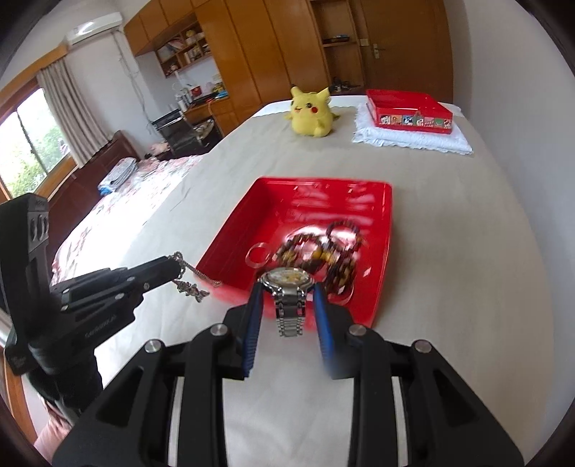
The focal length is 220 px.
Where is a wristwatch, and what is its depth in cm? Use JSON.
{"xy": [288, 286], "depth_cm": 11.8}
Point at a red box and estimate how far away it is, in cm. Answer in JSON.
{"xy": [404, 111], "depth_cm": 47.1}
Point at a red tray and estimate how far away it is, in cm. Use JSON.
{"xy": [278, 208], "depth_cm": 44.5}
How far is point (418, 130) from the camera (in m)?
0.50
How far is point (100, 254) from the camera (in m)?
1.12
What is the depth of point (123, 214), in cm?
140.9
